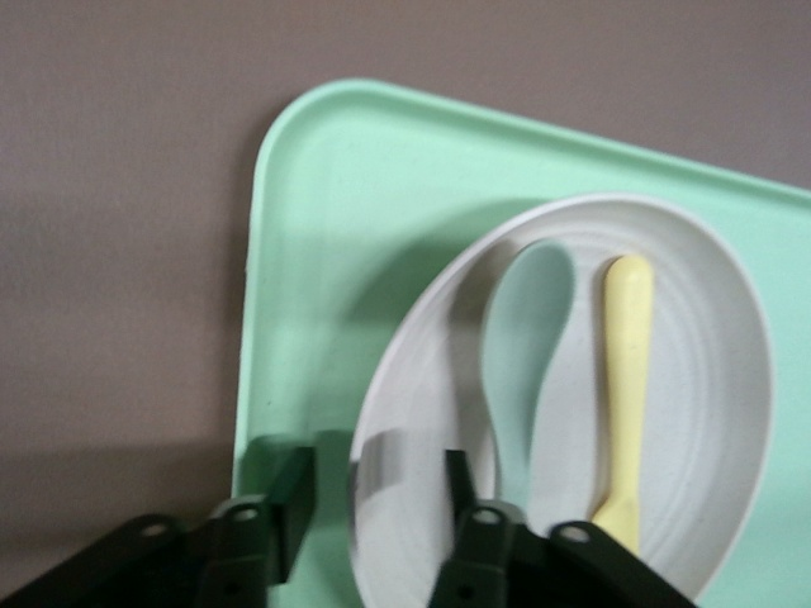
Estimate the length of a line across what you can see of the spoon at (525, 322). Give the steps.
Real span ~ 7.2 cm
Opposite edges: (496, 454), (543, 244)
Apparent span = sqrt((543 - 496)**2 + (454 - 244)**2) = 215 px
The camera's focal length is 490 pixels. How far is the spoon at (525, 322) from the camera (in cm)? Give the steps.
Depth = focal length * real span / apparent span = 490 * 7.2 / 215 = 16.4 cm
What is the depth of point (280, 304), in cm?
15.2
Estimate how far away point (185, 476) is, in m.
0.152
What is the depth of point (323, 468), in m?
0.164
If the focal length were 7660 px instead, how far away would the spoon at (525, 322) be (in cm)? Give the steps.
Depth = focal length * real span / apparent span = 7660 * 7.2 / 215 = 256.5 cm
